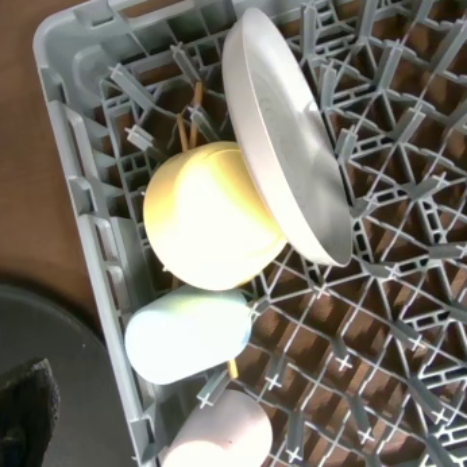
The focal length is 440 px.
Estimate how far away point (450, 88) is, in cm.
40.4
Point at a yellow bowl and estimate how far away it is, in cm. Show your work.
Location: (213, 231)
Opposite edges: (174, 156), (239, 283)
Size in the image = √((239 - 174)² + (283 - 156)²) = 143 px
True size ≈ 10.8 cm
Depth = focal length · true size / size in the image = 440 · 10.8 / 143 = 33.2 cm
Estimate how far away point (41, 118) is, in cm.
46.1
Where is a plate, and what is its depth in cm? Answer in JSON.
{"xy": [261, 118], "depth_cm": 22.6}
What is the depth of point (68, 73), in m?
0.379
